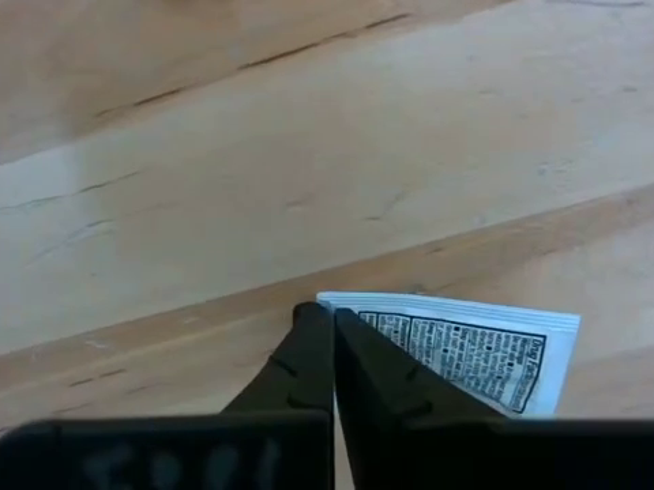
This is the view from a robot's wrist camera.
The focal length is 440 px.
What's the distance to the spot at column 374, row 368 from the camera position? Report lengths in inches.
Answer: 2.9 inches
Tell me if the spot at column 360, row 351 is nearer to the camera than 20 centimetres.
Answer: yes
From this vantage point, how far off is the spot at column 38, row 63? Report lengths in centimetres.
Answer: 6.6 centimetres
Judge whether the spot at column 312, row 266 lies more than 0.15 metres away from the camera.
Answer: no
